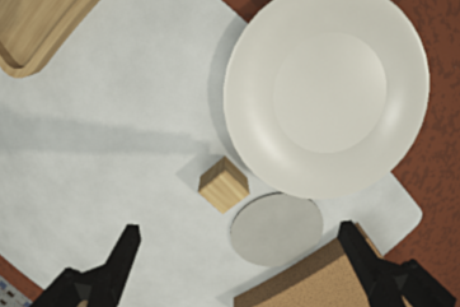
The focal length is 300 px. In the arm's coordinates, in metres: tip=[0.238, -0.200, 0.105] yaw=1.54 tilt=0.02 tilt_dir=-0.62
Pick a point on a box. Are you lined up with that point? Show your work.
Box: at (311, 305)
Spot straight below the gripper: (235, 154)
Gap right in the image ~ 0.082 m
Gap up in the image ~ -0.163 m
Image right, in the arm's axes = (cos(yaw), sin(yaw)) = (cos(1.54), sin(1.54)) = (0.031, 1.000)
Image up, in the arm's axes = (-sin(yaw), cos(yaw)) = (-1.000, 0.031)
Move = gap right * image right + gap up * image up = 0.082 * (0.031, 1.000) + (-0.163) * (-1.000, 0.031) = (0.166, 0.077) m
Target = tip + move = (0.238, -0.200) + (0.166, 0.077) = (0.404, -0.123) m
Length of the move = sqrt(0.166**2 + 0.077**2) = 0.183 m
Lined up (within 0.02 m)? 0.183 >= 0.02, so no
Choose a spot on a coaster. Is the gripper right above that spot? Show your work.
Coaster: at (276, 229)
Spot straight below the gripper: (235, 154)
Gap right in the image ~ 0.038 m
Gap up in the image ~ -0.074 m
Image right, in the arm's axes = (cos(yaw), sin(yaw)) = (cos(1.54), sin(1.54)) = (0.031, 1.000)
Image up, in the arm's axes = (-sin(yaw), cos(yaw)) = (-1.000, 0.031)
Move = gap right * image right + gap up * image up = 0.038 * (0.031, 1.000) + (-0.074) * (-1.000, 0.031) = (0.075, 0.036) m
Target = tip + move = (0.238, -0.200) + (0.075, 0.036) = (0.313, -0.164) m
Length of the move = sqrt(0.075**2 + 0.036**2) = 0.083 m
Lined up (within 0.02 m)? 0.083 >= 0.02, so no
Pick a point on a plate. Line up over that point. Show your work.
Plate: at (325, 89)
Spot straight below the gripper: (235, 154)
Gap right in the image ~ 0.068 m
Gap up in the image ~ 0.053 m
Image right, in the arm's axes = (cos(yaw), sin(yaw)) = (cos(1.54), sin(1.54)) = (0.031, 1.000)
Image up, in the arm's axes = (-sin(yaw), cos(yaw)) = (-1.000, 0.031)
Move = gap right * image right + gap up * image up = 0.068 * (0.031, 1.000) + 0.053 * (-1.000, 0.031) = (-0.051, 0.070) m
Target = tip + move = (0.238, -0.200) + (-0.051, 0.070) = (0.187, -0.130) m
Length of the move = sqrt((-0.051)**2 + 0.070**2) = 0.087 m
Lined up already (within 0.02 m)? 0.087 >= 0.02, so no
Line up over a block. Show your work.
Block: at (224, 185)
Spot straight below the gripper: (235, 154)
Gap right in the image ~ -0.009 m
Gap up in the image ~ -0.012 m
Image right, in the arm's axes = (cos(yaw), sin(yaw)) = (cos(1.54), sin(1.54)) = (0.031, 1.000)
Image up, in the arm's axes = (-sin(yaw), cos(yaw)) = (-1.000, 0.031)
Move = gap right * image right + gap up * image up = -0.009 * (0.031, 1.000) + (-0.012) * (-1.000, 0.031) = (0.012, -0.009) m
Target = tip + move = (0.238, -0.200) + (0.012, -0.009) = (0.250, -0.209) m
Length of the move = sqrt(0.012**2 + (-0.009)**2) = 0.015 m
Lined up already (within 0.02 m)? 0.015 < 0.02, so yes
